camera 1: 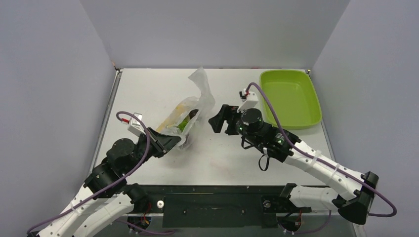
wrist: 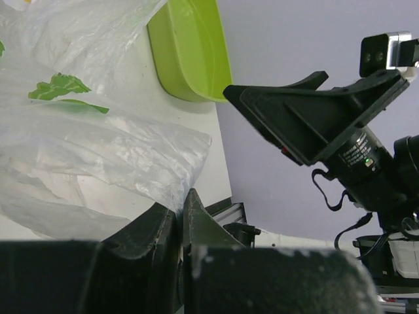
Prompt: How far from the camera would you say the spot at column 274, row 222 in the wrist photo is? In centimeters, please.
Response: ~85.9 cm.

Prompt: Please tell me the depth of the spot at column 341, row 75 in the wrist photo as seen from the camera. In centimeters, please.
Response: ~75.1 cm.

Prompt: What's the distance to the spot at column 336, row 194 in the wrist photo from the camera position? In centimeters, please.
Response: ~76.9 cm.

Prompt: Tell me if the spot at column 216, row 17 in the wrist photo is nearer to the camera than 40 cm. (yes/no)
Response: No.

